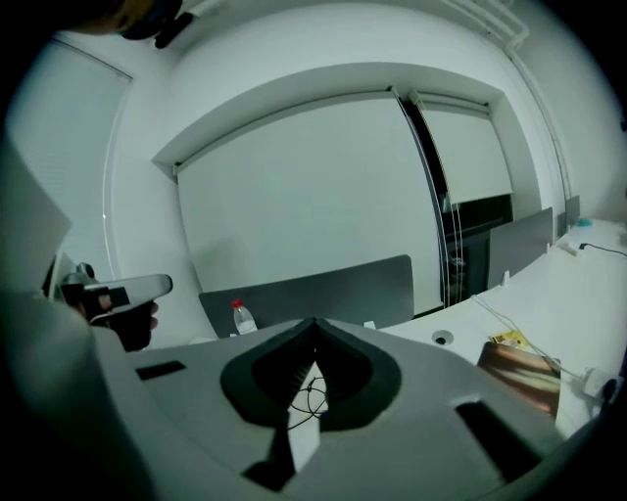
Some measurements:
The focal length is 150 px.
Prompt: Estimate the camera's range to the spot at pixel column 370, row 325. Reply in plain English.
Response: The z-distance from the camera to the spot at pixel column 370, row 325 is 42.4 cm.

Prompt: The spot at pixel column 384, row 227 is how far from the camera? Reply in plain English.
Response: The spot at pixel column 384, row 227 lies at roughly 55.8 cm from the camera.

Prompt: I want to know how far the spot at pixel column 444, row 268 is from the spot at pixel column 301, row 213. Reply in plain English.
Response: The real-world distance between the spot at pixel column 444, row 268 and the spot at pixel column 301, row 213 is approximately 69.6 cm.

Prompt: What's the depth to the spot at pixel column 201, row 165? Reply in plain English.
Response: The spot at pixel column 201, row 165 lies at roughly 60.2 cm from the camera.

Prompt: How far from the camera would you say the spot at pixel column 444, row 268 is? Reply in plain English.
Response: The distance from the camera to the spot at pixel column 444, row 268 comes out to 55.3 cm.

